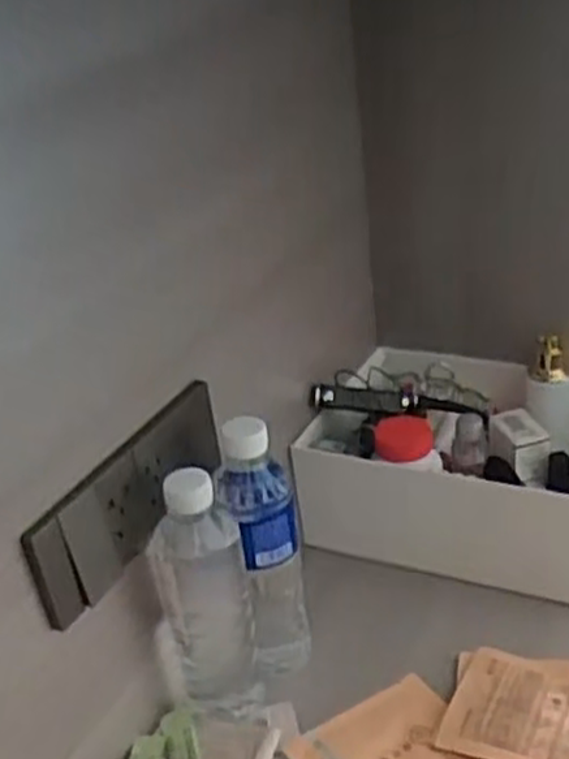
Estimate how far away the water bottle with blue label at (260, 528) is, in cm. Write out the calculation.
Edge pixels: (234, 416), (295, 670)
Physical size: about 19.8 cm
Size in the image = sqrt((295 - 234)^2 + (670 - 416)^2) = 261 px
Focal length: about 950 px
Depth = focal length * physical size / size in the image = 950 * 19.8 / 261 = 72.1 cm
